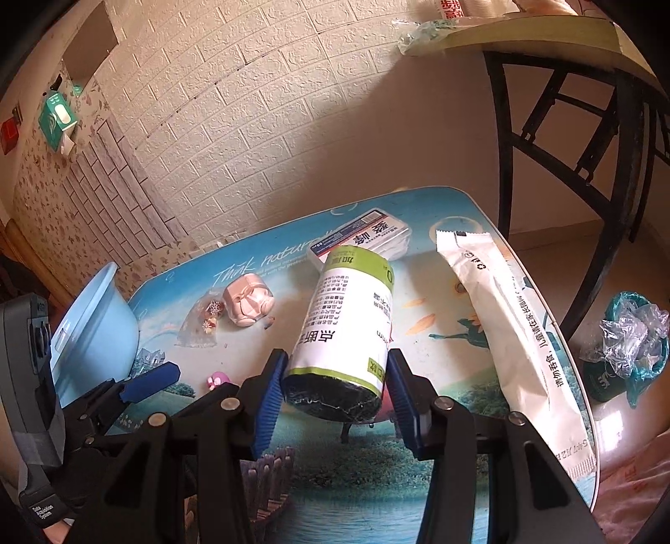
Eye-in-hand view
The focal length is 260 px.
[request] please estimate depth for point (445, 342)
[A] 0.277 m
[B] 0.072 m
[C] 0.036 m
[D] 0.141 m
[reply] [D] 0.141 m
[request] Next, the distance between point (371, 170) and point (434, 255).
[A] 0.262 m
[B] 0.560 m
[reply] [B] 0.560 m
[request] Could you work out the distance between point (218, 231) and point (445, 342)?
[A] 0.886 m
[B] 1.518 m
[C] 0.301 m
[D] 0.517 m
[reply] [A] 0.886 m
[request] I'd like to know which is nearer the camera: point (371, 170) or point (364, 204).
[A] point (371, 170)
[B] point (364, 204)
[reply] [B] point (364, 204)
[request] Point (434, 255) and point (525, 320): which is further from the camera?
[A] point (434, 255)
[B] point (525, 320)
[reply] [A] point (434, 255)
[request] Can you tell me which is farther away, point (491, 226) or point (218, 231)?
[A] point (218, 231)
[B] point (491, 226)
[reply] [A] point (218, 231)
